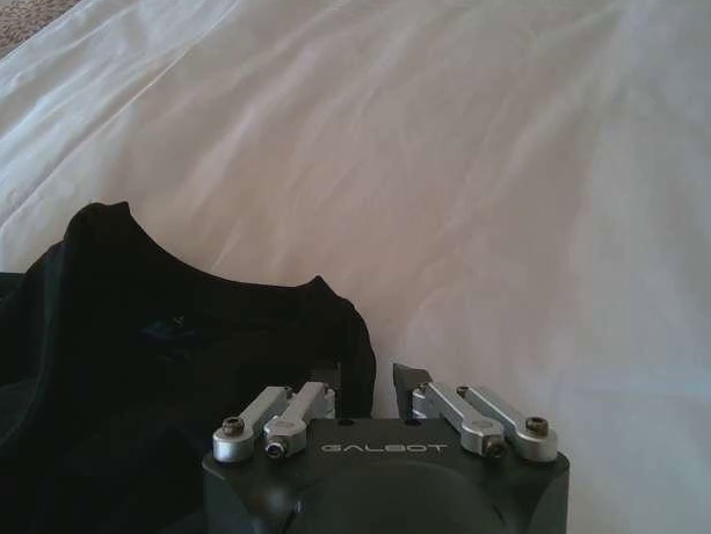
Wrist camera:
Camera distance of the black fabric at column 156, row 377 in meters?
0.244 meters

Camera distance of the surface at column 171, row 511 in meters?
0.206 meters

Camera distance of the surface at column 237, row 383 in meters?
0.233 meters

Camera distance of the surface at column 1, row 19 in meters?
2.215 meters

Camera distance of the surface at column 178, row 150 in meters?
0.370 meters

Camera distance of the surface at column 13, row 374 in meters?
0.236 meters

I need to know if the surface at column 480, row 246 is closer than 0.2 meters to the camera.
No

